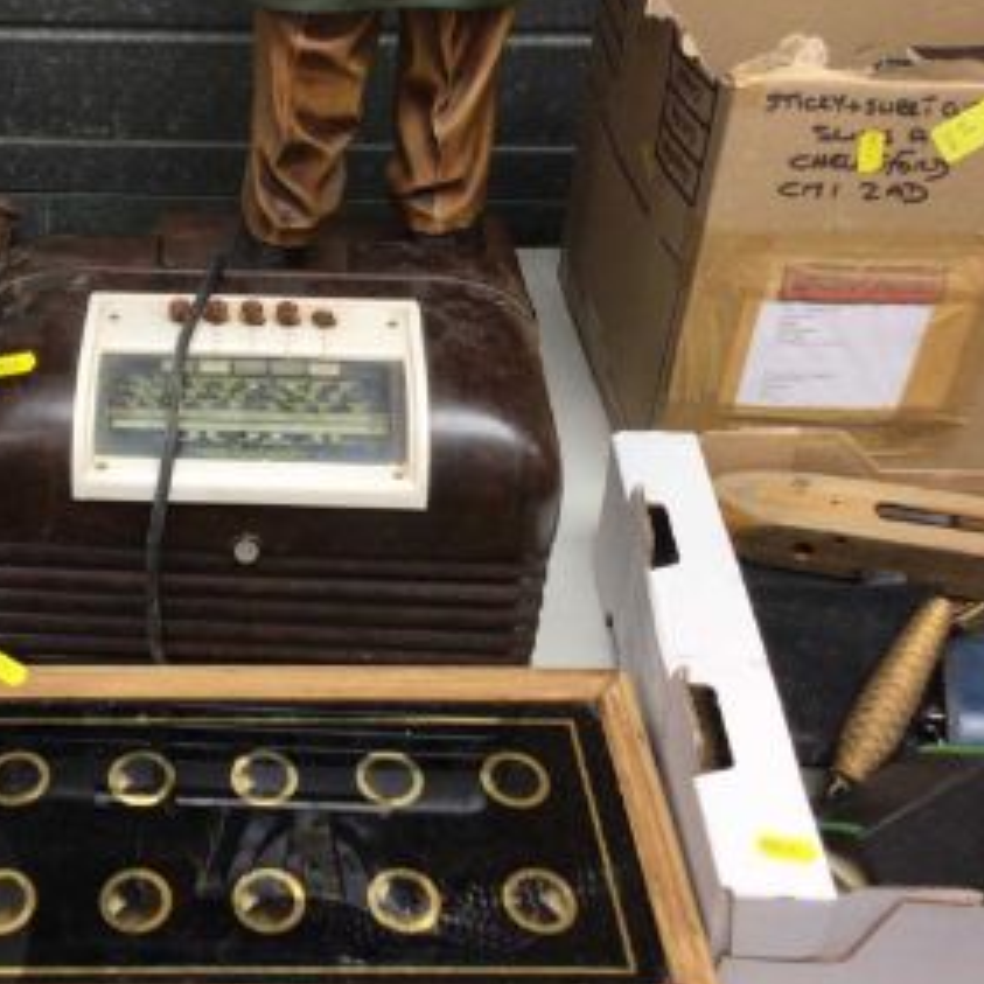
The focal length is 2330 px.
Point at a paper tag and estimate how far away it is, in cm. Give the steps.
Location: (831, 355)
Edges: (744, 369), (922, 341)
Size in the image = √((922 − 744)² + (369 − 341)²) = 180 px
Physical size ≈ 10.7 cm
Depth = focal length × physical size ÷ size in the image = 2330 × 10.7 ÷ 180 = 138.5 cm
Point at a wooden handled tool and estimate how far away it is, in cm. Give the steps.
Location: (898, 691)
Edges: (831, 796), (954, 600)
Size in the image = √((954 − 831)² + (796 − 600)²) = 231 px
Physical size ≈ 12.4 cm
Depth = focal length × physical size ÷ size in the image = 2330 × 12.4 ÷ 231 = 125.1 cm
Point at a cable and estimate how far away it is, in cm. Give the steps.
Location: (169, 456)
Edges: (152, 660), (222, 250)
Size in the image = √((222 − 152)² + (660 − 250)²) = 416 px
Physical size ≈ 21.2 cm
Depth = focal length × physical size ÷ size in the image = 2330 × 21.2 ÷ 416 = 118.7 cm
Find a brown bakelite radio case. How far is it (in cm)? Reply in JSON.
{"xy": [253, 541], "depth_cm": 120.8}
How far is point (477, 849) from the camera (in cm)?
117.1
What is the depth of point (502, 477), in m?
1.189
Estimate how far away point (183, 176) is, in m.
1.756
